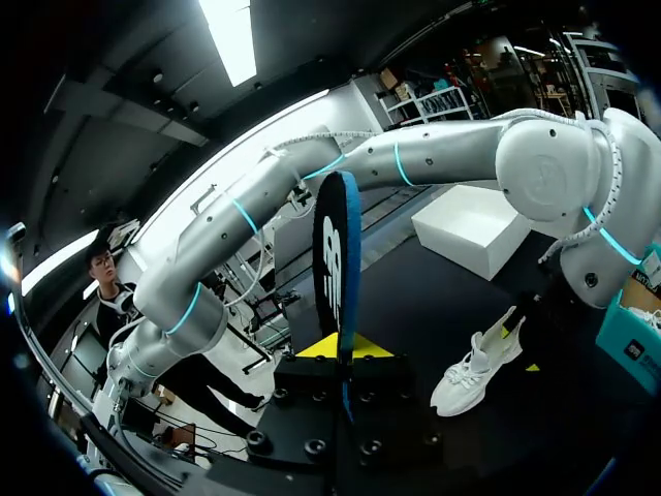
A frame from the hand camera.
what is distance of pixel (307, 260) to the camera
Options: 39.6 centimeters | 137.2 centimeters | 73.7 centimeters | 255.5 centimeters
137.2 centimeters
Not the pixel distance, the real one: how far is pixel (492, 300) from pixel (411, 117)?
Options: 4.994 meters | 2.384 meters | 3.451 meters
4.994 meters
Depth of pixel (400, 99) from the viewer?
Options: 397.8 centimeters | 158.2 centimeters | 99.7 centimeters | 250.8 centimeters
397.8 centimeters
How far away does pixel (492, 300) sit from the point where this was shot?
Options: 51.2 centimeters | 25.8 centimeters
51.2 centimeters
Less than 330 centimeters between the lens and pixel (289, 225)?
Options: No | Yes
Yes
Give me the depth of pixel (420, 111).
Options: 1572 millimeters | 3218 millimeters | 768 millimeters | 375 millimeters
3218 millimeters
